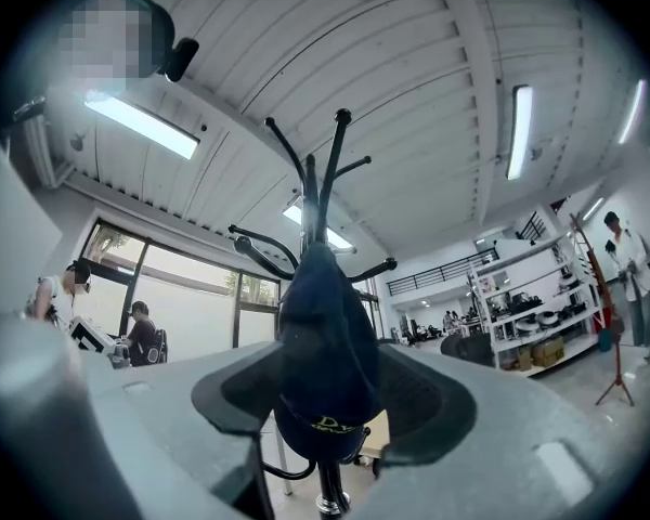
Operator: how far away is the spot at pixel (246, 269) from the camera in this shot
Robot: 2.9 m.
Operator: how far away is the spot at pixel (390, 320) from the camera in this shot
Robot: 5.4 m.
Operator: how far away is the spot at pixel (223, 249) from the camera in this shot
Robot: 2.5 m.
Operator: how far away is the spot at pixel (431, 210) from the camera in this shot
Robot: 2.2 m.
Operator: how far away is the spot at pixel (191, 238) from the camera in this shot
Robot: 2.1 m.
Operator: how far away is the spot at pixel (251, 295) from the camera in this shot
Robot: 3.0 m.
